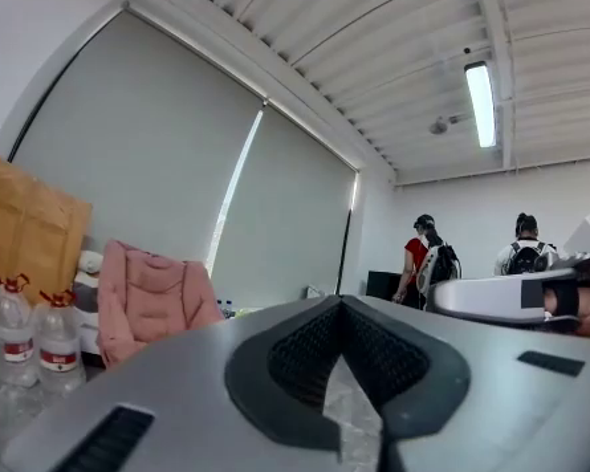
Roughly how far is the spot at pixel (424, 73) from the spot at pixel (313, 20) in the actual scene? about 1.185 meters
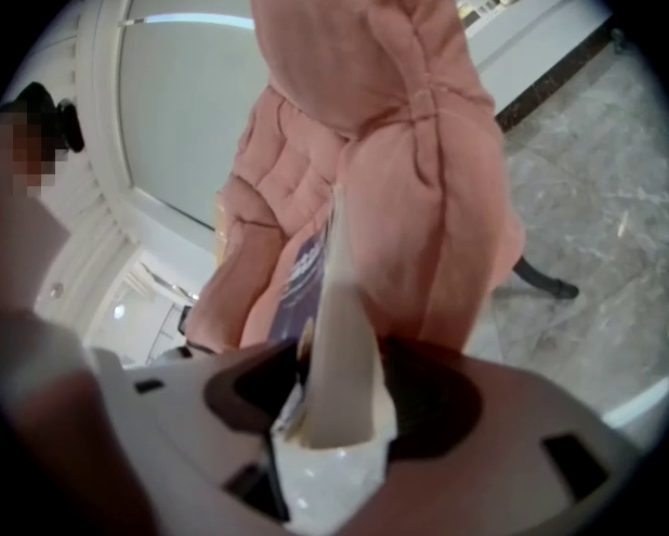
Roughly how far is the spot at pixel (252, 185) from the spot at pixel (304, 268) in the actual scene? about 0.532 meters
